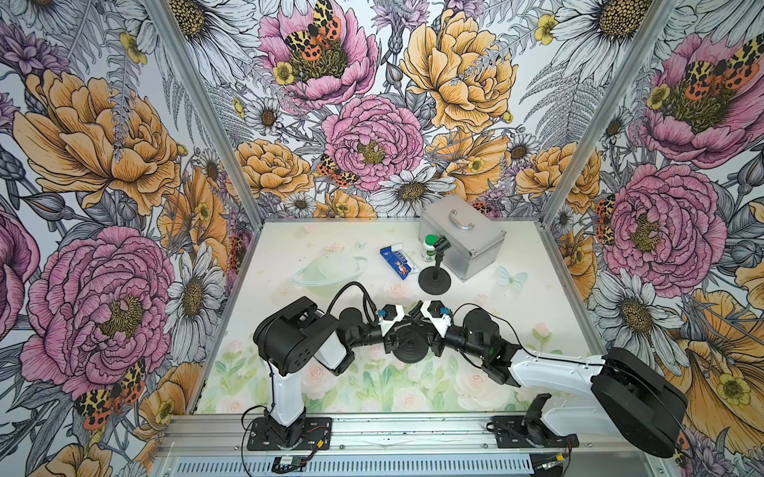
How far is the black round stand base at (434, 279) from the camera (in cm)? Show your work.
Real size: about 11.2 cm
Edges: (417, 279), (450, 279)
Apparent size = 450 - 417 = 33 px
Focal length: about 300 px
Depth = focal length * real size / apparent size = 300 * 11.2 / 33 = 101.8 cm
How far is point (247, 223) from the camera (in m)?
1.203
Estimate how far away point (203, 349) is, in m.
0.916
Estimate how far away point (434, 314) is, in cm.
69.2
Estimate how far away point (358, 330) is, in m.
0.738
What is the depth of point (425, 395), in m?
0.816
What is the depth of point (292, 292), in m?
1.022
